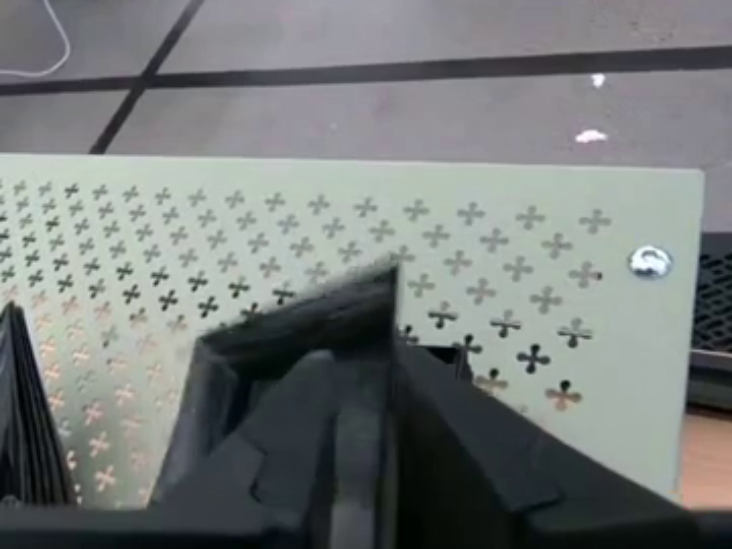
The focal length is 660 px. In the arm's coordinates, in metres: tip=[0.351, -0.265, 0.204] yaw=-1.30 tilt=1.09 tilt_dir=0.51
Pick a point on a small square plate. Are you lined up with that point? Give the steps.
Small square plate: pixel (314, 332)
Where the gripper would land if it went straight down: (444, 482)
Error right in the image ≈ -0.014 m
Error up in the image ≈ 0.020 m
Image right, in the arm's axes = (cos(yaw), sin(yaw)) = (cos(-1.30), sin(-1.30)) = (0.267, -0.964)
Image up, in the arm's axes = (-sin(yaw), cos(yaw)) = (0.964, 0.267)
Move = error right * image right + error up * image up = -0.014 * (0.267, -0.964) + 0.020 * (0.964, 0.267) = (0.016, 0.019) m
Target = tip + move = (0.351, -0.265) + (0.016, 0.019) = (0.367, -0.246) m
Distance to move = sqrt(0.016^2 + 0.019^2) = 0.025 m
Lined up (within 0.02 m)? 0.025 >= 0.02, so no
